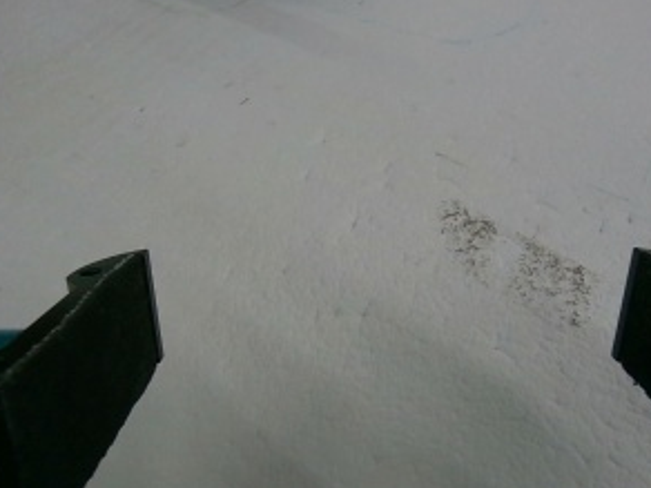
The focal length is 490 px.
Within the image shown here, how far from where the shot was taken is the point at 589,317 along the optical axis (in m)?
0.132

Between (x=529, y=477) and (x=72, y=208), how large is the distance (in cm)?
16.7

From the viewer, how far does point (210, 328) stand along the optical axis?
0.465 ft

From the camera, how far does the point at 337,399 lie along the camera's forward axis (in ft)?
0.413

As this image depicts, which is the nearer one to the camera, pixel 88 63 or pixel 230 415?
pixel 230 415

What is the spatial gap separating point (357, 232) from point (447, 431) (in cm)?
6.6

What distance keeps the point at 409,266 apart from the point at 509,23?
14.0 centimetres

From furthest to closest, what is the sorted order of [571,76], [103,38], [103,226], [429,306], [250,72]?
[103,38] → [250,72] → [571,76] → [103,226] → [429,306]

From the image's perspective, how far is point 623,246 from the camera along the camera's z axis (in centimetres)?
14.4

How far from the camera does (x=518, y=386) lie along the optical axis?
0.405 ft

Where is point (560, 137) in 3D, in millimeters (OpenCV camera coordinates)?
(85, -39, 173)

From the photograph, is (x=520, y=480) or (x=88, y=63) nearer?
(x=520, y=480)

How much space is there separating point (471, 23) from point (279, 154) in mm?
114

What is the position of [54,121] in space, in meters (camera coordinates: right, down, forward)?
(-0.115, -0.052, 0.207)

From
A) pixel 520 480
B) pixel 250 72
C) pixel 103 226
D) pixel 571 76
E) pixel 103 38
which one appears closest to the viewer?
pixel 520 480

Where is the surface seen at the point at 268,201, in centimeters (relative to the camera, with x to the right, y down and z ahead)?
(-2.0, -1.5, 16.8)

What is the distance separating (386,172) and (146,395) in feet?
0.342

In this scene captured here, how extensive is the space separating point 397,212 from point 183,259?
0.071 m

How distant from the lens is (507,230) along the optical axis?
0.498 feet

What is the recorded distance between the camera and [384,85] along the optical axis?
0.655ft

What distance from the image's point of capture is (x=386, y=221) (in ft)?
0.520

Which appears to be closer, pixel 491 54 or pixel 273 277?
pixel 273 277

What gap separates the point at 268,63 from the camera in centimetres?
21.6
